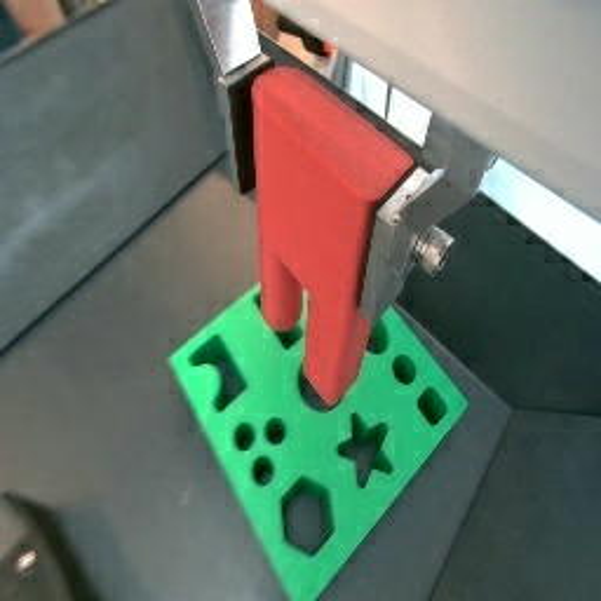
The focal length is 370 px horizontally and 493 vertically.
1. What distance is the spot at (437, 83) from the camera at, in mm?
About 70mm
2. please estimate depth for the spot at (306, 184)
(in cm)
About 12.1cm
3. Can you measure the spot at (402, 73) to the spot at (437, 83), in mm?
About 8mm
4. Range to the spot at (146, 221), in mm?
About 533mm
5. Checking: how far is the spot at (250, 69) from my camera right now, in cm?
About 13.5cm
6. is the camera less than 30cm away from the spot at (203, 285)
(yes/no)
No
